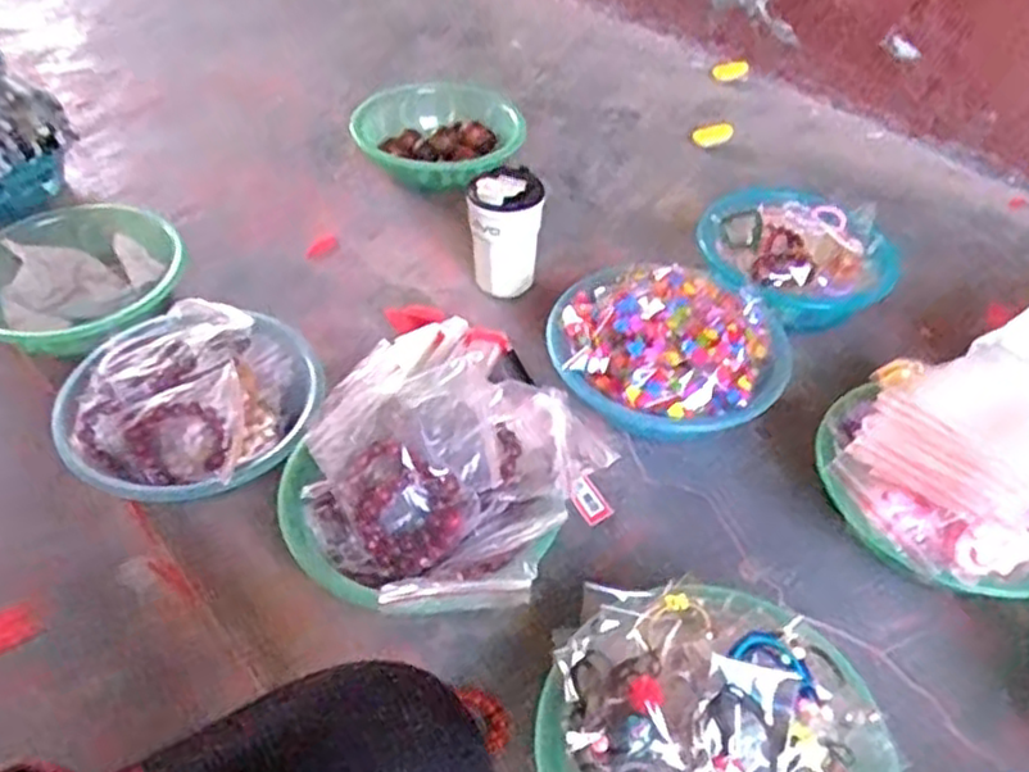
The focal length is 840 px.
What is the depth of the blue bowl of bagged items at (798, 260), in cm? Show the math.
Edges: (701, 254), (899, 255)
Real size ≈ 23.4 cm
Size in pixels = √((899 − 701)² + (255 − 254)²) = 198 px
Distance from the camera = focal length × real size / size in pixels = 840 × 23.4 / 198 = 99.3 cm
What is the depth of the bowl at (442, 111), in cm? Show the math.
Edges: (349, 132), (526, 132)
Real size ≈ 25.1 cm
Size in pixels = 526 − 349 = 177 px
Distance from the camera = focal length × real size / size in pixels = 840 × 25.1 / 177 = 119.1 cm
